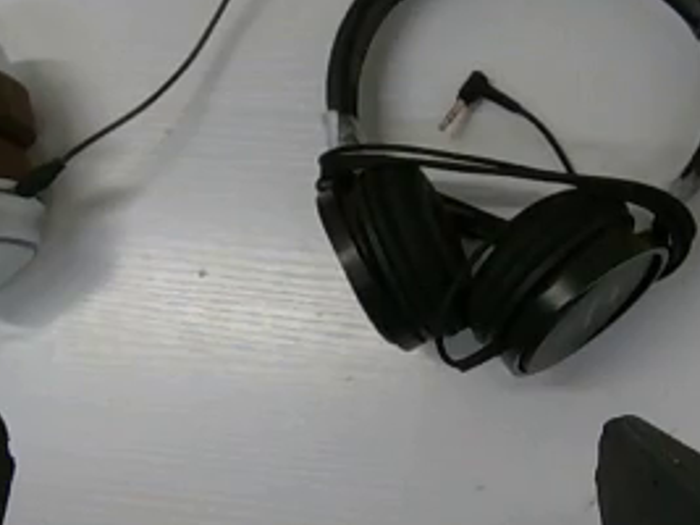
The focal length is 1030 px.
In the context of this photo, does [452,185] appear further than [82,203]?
No

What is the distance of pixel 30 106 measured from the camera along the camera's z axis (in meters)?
0.433

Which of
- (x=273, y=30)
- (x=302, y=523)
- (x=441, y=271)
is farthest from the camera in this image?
(x=273, y=30)

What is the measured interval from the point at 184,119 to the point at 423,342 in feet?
0.491

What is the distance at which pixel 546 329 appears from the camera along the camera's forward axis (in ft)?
1.080

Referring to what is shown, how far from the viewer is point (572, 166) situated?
0.395 m

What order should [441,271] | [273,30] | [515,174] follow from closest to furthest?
1. [441,271]
2. [515,174]
3. [273,30]

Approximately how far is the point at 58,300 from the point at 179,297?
0.181 ft

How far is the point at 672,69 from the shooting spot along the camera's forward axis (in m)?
0.393

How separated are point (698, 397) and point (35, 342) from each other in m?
0.270

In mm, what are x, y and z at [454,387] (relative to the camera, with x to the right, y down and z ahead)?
(40, 48, 395)

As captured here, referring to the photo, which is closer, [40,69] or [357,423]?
[357,423]

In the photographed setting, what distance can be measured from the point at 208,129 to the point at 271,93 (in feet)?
0.100

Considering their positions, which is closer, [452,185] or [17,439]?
[452,185]

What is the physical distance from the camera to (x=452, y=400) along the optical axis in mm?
395

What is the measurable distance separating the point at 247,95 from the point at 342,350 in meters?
0.113

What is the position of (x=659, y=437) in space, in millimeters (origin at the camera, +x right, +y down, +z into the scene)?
(40, 22, 132)

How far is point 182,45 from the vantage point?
440mm

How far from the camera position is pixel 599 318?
36.1 centimetres

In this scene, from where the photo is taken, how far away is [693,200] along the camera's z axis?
385 mm

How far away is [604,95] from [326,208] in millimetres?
119

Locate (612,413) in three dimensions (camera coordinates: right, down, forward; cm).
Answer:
(9.7, 5.6, 38.1)

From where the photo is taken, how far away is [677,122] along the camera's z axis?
390mm
